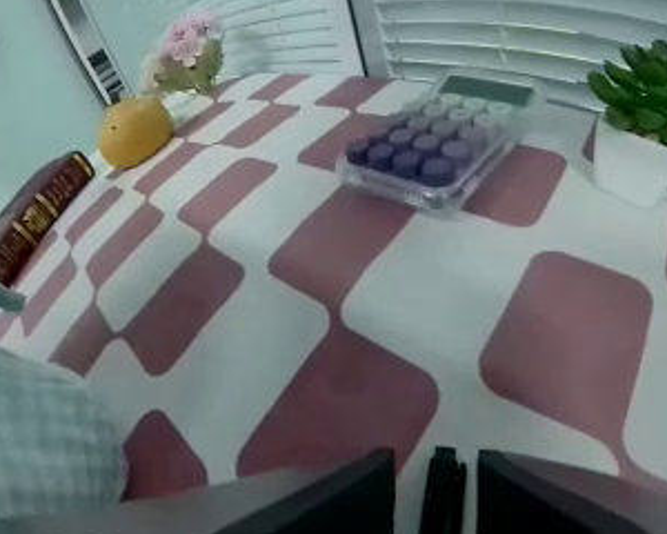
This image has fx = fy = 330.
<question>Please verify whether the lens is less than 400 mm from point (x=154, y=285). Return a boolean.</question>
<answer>true</answer>
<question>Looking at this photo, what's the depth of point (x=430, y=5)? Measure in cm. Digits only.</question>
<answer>28.8</answer>
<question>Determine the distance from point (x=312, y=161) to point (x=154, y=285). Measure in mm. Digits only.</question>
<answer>147</answer>
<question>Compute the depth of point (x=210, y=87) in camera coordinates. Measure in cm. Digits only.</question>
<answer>52.0</answer>
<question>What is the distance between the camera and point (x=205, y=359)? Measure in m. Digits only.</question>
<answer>0.180</answer>
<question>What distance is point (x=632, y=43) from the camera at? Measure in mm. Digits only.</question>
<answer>169</answer>
